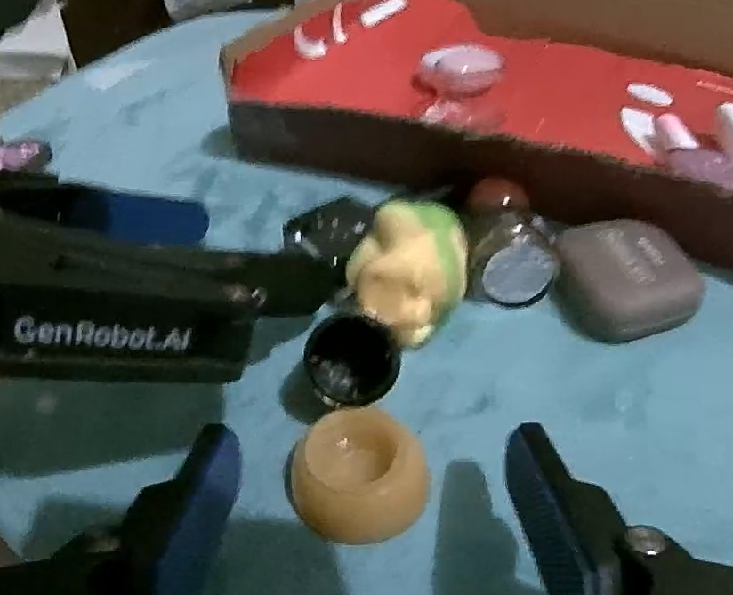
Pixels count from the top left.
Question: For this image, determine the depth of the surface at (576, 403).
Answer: Somewhere near 15.5 centimetres.

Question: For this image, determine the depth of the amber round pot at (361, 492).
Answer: Somewhere near 12.5 centimetres.

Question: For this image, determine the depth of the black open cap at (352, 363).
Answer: Somewhere near 15.1 centimetres.

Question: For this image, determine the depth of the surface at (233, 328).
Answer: Somewhere near 10.9 centimetres.

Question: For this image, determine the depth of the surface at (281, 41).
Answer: Somewhere near 28.3 centimetres.

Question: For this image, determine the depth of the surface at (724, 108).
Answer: Somewhere near 24.5 centimetres.

